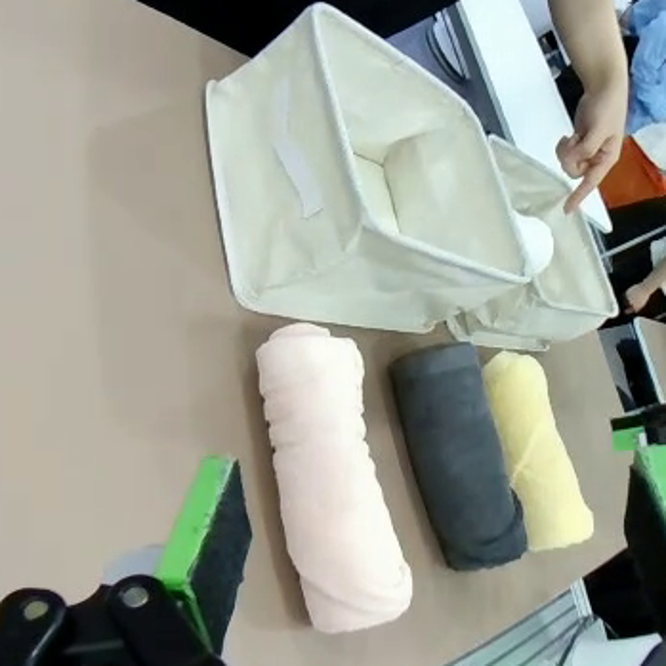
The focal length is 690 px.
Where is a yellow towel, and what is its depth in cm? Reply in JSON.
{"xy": [539, 449], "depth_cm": 71.9}
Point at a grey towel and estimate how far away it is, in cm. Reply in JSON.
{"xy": [460, 455], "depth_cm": 58.2}
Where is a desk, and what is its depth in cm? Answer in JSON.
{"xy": [31, 306], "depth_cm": 36.0}
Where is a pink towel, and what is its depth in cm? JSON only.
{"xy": [331, 478], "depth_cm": 43.7}
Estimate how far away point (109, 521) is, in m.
0.348
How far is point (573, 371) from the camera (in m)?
1.065
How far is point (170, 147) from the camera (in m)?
0.512
